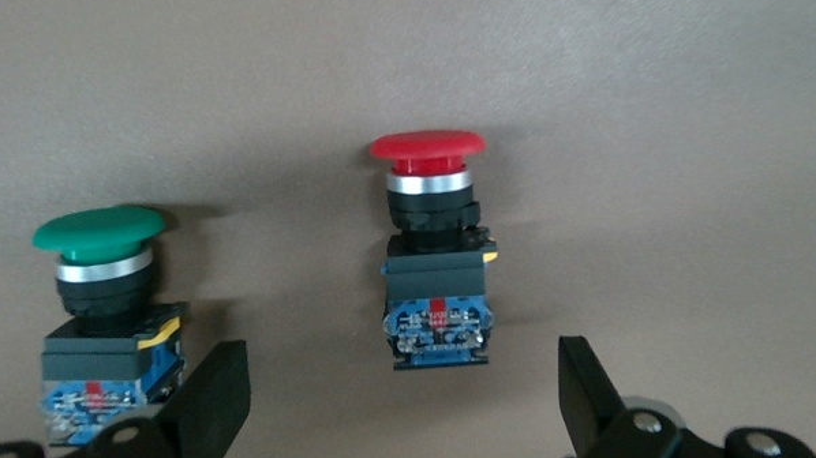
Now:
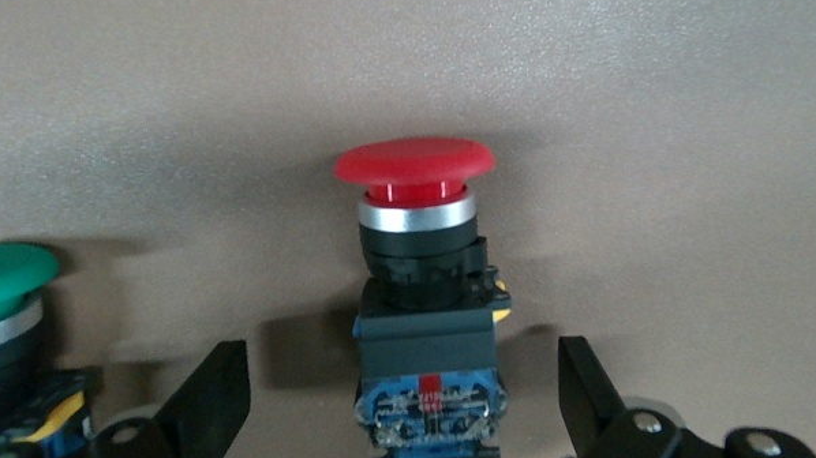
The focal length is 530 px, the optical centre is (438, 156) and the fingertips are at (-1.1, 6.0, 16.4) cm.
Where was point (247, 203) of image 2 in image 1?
[302, 178]
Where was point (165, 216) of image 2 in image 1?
[240, 188]
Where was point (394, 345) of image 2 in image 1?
[411, 277]
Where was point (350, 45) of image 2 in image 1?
[380, 61]
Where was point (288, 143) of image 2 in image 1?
[333, 134]
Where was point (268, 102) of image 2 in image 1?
[318, 103]
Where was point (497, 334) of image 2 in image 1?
[487, 273]
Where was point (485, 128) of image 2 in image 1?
[480, 124]
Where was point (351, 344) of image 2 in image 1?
[381, 280]
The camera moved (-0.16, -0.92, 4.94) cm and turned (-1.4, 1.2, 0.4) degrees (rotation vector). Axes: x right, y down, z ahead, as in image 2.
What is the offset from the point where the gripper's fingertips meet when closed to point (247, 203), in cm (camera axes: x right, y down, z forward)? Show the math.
Same point in image 1: (302, 178)
Lens distortion: small
Corrected for the turn = (302, 178) rotated by (1.4, -1.2, -0.4) degrees = (290, 166)
Parallax in x = 290 − 247 = 43 px
Pixels from centre = 290 − 438 = -148 px
Depth = (focal length × move right − pixels from centre × move ahead) / parallax = (530 × (-0.16) − (-148) × 4.94) / 43 = (-84.8 − (-731.12)) / 43 = 646.32 / 43 = 15.0 cm
Right of the camera = (x − centre x) × depth / focal length = (247 − 438) × 15.0 / 530 = -5.4 cm
Down from the camera = (y − centre y) × depth / focal length = (203 − 156) × 15.0 / 530 = 1.3 cm
Offset = (right, down, depth) − fingertips = (-5.4, 1.3, 15.0) − (-1.1, 6.0, 16.4) = (-4.3, -4.7, -1.4) cm
Would the fingertips close on that exact spot? no
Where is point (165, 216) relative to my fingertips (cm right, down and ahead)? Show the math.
Same point in image 1: (240, 188)
Lens distortion: small
Corrected for the turn = (240, 188) rotated by (1.4, -1.2, -0.4) degrees = (228, 177)
Parallax in x = 228 − 165 = 63 px
Pixels from centre = 228 − 438 = -210 px
Depth = (focal length × move right − pixels from centre × move ahead) / parallax = (530 × (-0.16) − (-210) × 4.94) / 63 = (-84.8 − (-1037.4)) / 63 = 952.6 / 63 = 15.1 cm
Right of the camera = (x − centre x) × depth / focal length = (165 − 438) × 15.1 / 530 = -7.8 cm
Down from the camera = (y − centre y) × depth / focal length = (216 − 156) × 15.1 / 530 = 1.7 cm
Offset = (right, down, depth) − fingertips = (-7.8, 1.7, 15.1) − (-1.1, 6.0, 16.4) = (-6.7, -4.3, -1.3) cm
Would the fingertips close on that exact spot? no
